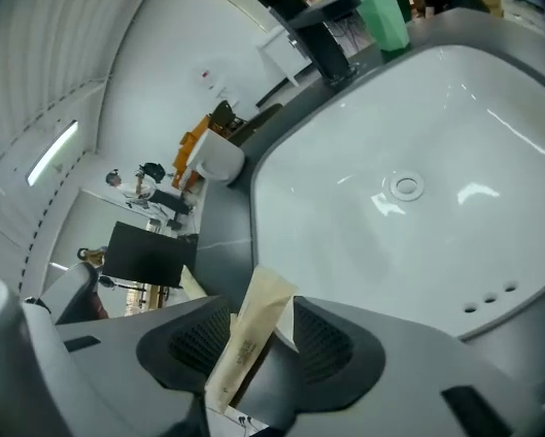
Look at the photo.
Operator: Do you think the surface at column 241, row 94 or the surface at column 191, row 133 is closer to the camera? Tell me briefly.
Robot: It looks like the surface at column 241, row 94 is nearer.
Operator: How far does the surface at column 227, row 122 lie from the point of view of this shot? Round it. Tell me briefly.
Robot: It's roughly 2.0 m from the lens.
Operator: In this picture, how far from the camera is the surface at column 259, row 94? Round it. Tell me briefly.
Robot: Maybe 2.3 m.
Operator: What is the depth value of the surface at column 207, row 108? Round it. Tell me briefly.
Robot: Approximately 2.4 m.
Operator: Find the distance between the surface at column 179, row 268 and the camera. Round it. Tell me briefly.
Robot: 1.1 m.
Operator: What distance is the surface at column 150, row 114 from the camera at? Round it. Tell me briefly.
Robot: Maybe 2.2 m.
